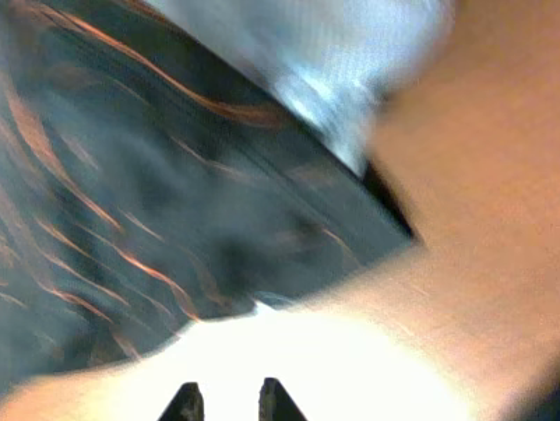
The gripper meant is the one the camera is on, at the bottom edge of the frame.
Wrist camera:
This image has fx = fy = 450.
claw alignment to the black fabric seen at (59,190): Left by 6.8 cm, up by 1.7 cm.
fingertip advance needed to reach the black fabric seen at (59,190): 10.2 cm.
